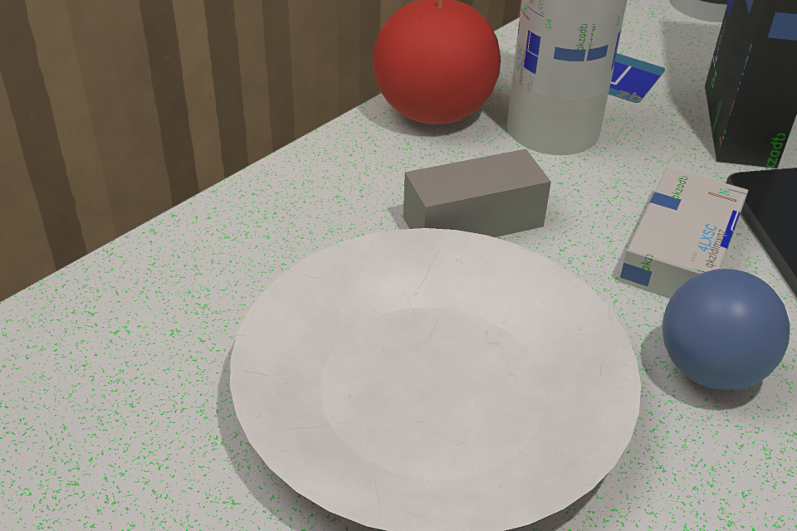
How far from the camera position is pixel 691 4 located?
0.74 m

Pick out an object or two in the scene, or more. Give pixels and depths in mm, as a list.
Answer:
- plate [435, 382]: 458 mm
- ball [726, 329]: 428 mm

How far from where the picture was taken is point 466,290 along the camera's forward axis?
19.61 inches

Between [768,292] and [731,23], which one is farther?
[731,23]

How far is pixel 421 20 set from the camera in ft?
1.90

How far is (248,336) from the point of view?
0.45 meters

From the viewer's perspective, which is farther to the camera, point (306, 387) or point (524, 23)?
point (524, 23)

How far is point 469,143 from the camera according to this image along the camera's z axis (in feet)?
2.00

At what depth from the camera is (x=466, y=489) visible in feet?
1.34

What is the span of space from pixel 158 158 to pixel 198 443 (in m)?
0.64

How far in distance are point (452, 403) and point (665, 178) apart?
19.8 cm

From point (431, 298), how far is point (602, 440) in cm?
12.2

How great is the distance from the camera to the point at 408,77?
22.86 inches

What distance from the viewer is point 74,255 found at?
1001 millimetres

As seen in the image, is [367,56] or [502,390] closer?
[502,390]

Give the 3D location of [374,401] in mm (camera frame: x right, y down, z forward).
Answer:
(-11, 63, 448)

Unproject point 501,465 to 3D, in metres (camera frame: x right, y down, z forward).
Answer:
(0.045, 0.087, 0.423)

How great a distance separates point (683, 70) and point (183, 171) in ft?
1.89
